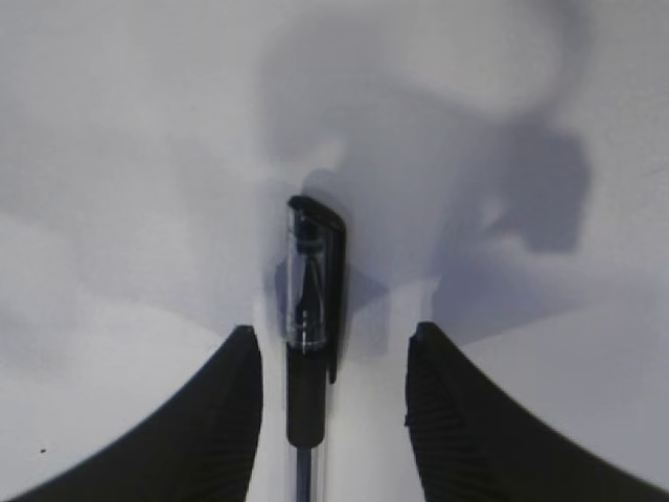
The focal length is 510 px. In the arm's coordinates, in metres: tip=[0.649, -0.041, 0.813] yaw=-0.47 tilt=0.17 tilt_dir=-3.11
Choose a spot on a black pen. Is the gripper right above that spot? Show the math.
Black pen: at (317, 230)
Going straight down, the gripper lands at: (332, 332)
Gap right in the picture ≈ -0.003 m
Gap up in the picture ≈ 0.026 m
Picture right, in the arm's axes = (cos(yaw), sin(yaw)) = (cos(-0.47), sin(-0.47)) = (0.892, -0.453)
Picture up, in the arm's axes = (-sin(yaw), cos(yaw)) = (0.453, 0.892)
Move = gap right × picture right + gap up × picture up = -0.003 × (0.892, -0.453) + 0.026 × (0.453, 0.892) = (0.009, 0.025) m
Goal = tip + move = (0.649, -0.041) + (0.009, 0.025) = (0.658, -0.016) m
Length of the move = √(0.009² + 0.025²) = 0.027 m
Lined up (within 0.02 m)? 0.027 ≥ 0.02, so no
